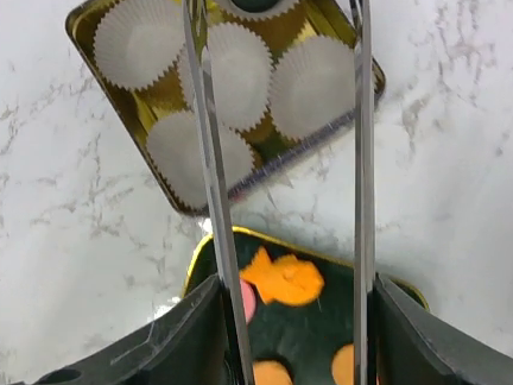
Turning the image 90 degrees clockwise, in which half would the paper cup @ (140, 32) land, bottom or top?
top
If the image were rotated by four quarter turns, would the paper cup sit on the right or left?
left
